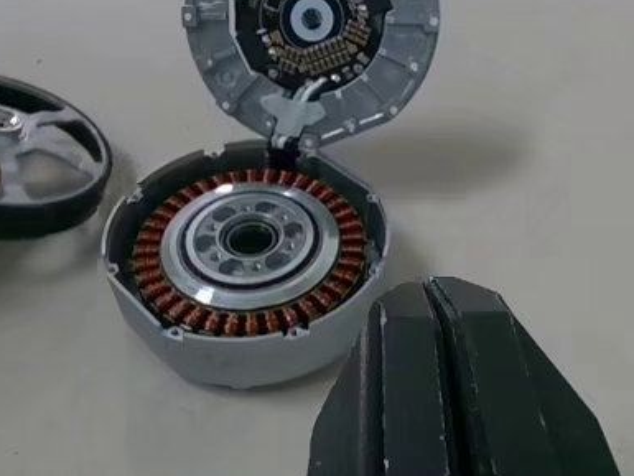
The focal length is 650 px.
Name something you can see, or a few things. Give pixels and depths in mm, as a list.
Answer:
- lid [312, 10]: 230 mm
- housing [246, 249]: 213 mm

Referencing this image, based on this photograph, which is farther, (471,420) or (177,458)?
(177,458)

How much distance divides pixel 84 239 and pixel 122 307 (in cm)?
5.6

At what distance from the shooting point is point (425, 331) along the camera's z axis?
0.260ft

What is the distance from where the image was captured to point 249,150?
9.57 inches

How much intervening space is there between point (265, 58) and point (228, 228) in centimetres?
6.6

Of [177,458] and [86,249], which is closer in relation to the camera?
[177,458]

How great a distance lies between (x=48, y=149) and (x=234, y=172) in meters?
0.076

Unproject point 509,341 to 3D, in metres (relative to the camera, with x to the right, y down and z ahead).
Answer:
(0.023, 0.012, 0.076)

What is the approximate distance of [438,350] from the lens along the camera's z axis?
0.077 meters

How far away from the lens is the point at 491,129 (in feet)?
0.939

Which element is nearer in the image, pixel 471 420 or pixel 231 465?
pixel 471 420

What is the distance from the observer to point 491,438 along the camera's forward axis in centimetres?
6.4

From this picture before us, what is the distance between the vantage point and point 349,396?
7.3 cm

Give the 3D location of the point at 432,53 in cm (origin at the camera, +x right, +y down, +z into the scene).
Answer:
(4.1, -6.5, 22.7)

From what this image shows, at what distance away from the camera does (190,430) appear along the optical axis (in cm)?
18.9

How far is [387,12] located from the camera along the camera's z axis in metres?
0.227

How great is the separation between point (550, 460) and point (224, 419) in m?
0.142
